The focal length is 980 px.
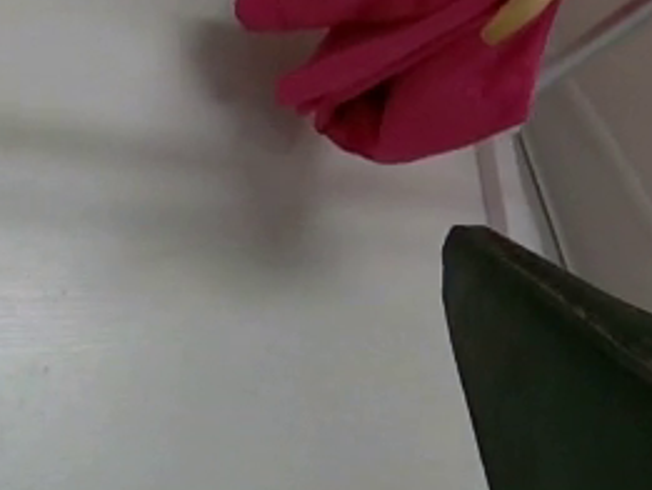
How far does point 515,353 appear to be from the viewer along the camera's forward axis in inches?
4.94

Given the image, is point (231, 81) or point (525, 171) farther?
point (525, 171)

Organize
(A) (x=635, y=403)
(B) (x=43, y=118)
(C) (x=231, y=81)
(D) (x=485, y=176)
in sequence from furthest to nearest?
(D) (x=485, y=176)
(C) (x=231, y=81)
(B) (x=43, y=118)
(A) (x=635, y=403)

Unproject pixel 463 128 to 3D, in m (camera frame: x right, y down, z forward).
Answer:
(0.085, -0.075, 0.633)

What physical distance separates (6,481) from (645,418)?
492mm

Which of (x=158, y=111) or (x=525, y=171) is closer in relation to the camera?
(x=158, y=111)

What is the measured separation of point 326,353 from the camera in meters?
0.712

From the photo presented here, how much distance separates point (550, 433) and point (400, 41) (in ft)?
1.764

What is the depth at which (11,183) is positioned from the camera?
59.3cm

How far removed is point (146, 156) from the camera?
67.2 centimetres

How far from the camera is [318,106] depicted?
68.8 cm

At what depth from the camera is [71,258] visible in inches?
23.75

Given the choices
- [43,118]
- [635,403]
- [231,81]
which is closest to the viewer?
[635,403]

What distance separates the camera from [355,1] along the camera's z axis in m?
0.638

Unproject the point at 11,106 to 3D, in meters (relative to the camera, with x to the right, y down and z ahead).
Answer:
(-0.205, -0.090, 0.613)

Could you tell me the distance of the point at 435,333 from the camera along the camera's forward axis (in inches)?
31.27

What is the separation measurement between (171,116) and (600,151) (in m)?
0.465

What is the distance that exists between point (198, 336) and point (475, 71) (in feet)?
0.800

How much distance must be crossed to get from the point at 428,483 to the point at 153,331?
9.34 inches

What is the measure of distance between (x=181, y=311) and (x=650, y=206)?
494 millimetres

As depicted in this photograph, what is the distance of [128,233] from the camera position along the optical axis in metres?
0.638

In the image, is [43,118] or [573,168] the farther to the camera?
[573,168]

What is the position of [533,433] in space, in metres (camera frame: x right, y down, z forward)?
(0.024, 0.022, 0.121)
